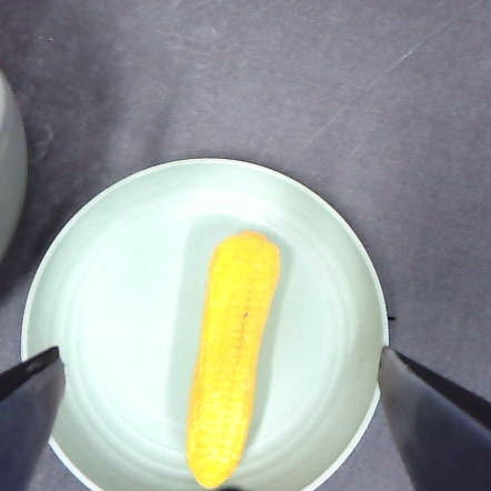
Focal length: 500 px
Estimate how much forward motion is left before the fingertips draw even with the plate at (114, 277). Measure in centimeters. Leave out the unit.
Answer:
16.5
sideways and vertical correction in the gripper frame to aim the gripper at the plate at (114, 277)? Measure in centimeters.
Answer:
left by 6.5 and down by 4.5
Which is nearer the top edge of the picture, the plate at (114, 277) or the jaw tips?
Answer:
the plate at (114, 277)
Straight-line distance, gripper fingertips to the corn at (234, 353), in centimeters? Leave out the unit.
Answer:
12.4
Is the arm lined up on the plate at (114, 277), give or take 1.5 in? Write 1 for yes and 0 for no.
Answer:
0
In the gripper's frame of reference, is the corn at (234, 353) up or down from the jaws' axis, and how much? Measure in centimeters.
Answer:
down by 6.4
